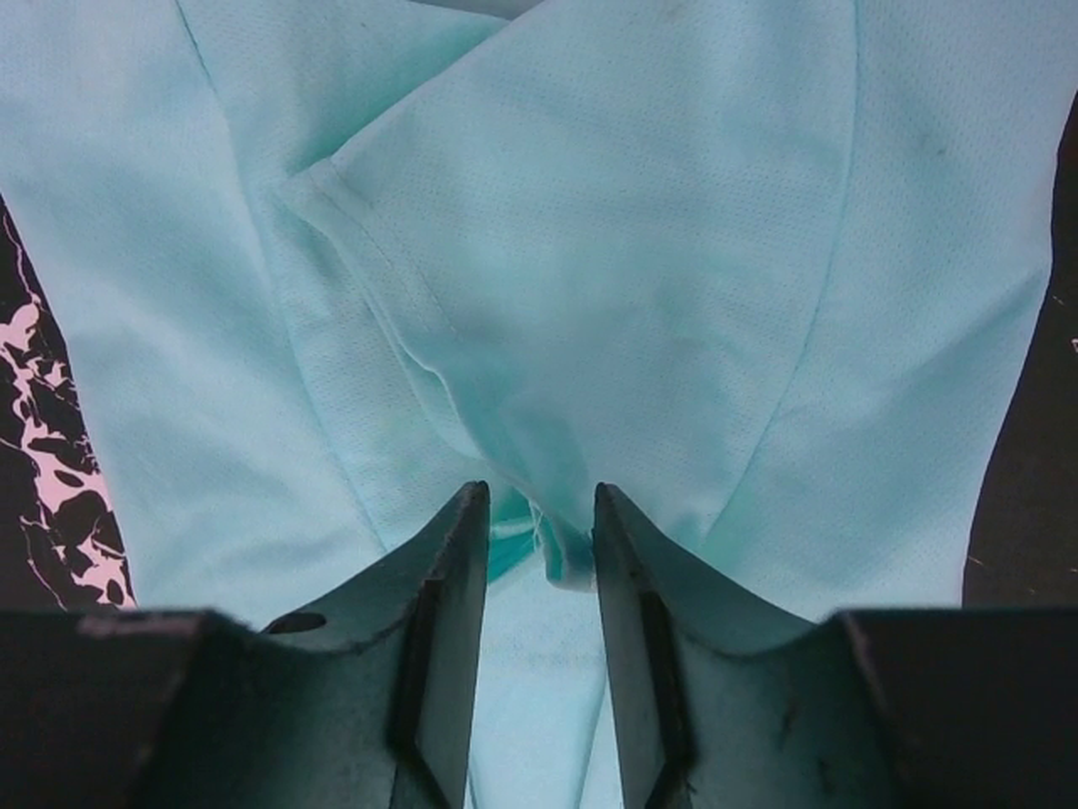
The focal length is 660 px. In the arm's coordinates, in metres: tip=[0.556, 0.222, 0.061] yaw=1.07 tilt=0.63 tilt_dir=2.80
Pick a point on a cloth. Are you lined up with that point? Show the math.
Cloth: at (373, 253)
Going straight down, the gripper lands at: (553, 453)
Offset right in the picture ≈ -0.046 m
Offset up in the picture ≈ 0.053 m
Picture right, in the arm's axes = (cos(yaw), sin(yaw)) = (cos(1.07), sin(1.07)) = (0.480, 0.877)
Picture up, in the arm's axes = (-sin(yaw), cos(yaw)) = (-0.877, 0.480)
Move = offset right × picture right + offset up × picture up = -0.046 × (0.480, 0.877) + 0.053 × (-0.877, 0.480) = (-0.069, -0.015) m
Target = tip + move = (0.556, 0.222) + (-0.069, -0.015) = (0.487, 0.207) m
Length of the move = √((-0.069)² + (-0.015)²) = 0.071 m
Lined up (within 0.02 m)? 0.071 ≥ 0.02, so no
